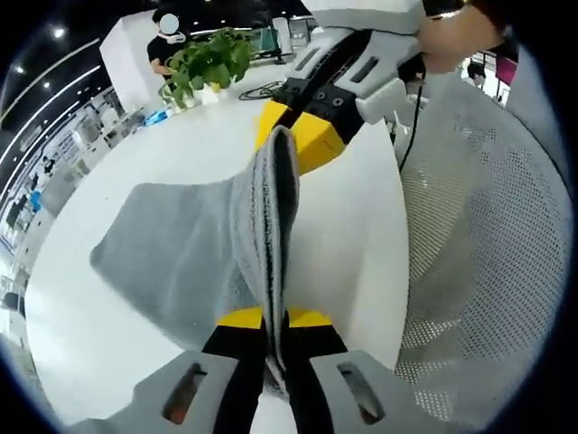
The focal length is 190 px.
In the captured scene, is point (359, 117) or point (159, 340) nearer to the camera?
point (359, 117)

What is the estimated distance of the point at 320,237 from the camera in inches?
7.46

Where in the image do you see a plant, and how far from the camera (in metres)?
[208, 63], 0.436 metres

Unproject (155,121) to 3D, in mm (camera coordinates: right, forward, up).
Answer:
(-596, 669, 467)

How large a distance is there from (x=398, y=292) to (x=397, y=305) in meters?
0.012

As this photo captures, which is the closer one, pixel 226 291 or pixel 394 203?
pixel 226 291

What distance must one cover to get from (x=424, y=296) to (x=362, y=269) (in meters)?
0.069

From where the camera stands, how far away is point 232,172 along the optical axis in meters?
0.279

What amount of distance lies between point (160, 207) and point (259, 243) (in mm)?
213

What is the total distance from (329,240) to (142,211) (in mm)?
263

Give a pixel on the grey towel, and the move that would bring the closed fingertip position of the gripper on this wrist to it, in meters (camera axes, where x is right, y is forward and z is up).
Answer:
(190, 253), offset (-0.090, 0.051, 0.018)

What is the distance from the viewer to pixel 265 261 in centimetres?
9.1

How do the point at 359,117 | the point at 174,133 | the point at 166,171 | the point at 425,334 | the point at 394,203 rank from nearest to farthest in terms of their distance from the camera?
the point at 359,117
the point at 425,334
the point at 394,203
the point at 166,171
the point at 174,133

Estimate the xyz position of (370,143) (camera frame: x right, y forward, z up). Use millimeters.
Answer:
(152, 286, 133)

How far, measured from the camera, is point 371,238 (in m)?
0.180

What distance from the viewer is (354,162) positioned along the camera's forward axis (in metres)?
0.256

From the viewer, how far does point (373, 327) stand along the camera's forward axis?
0.419 ft

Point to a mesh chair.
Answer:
[488,271]

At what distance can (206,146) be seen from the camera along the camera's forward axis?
14.01 inches

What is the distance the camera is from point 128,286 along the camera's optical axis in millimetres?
155
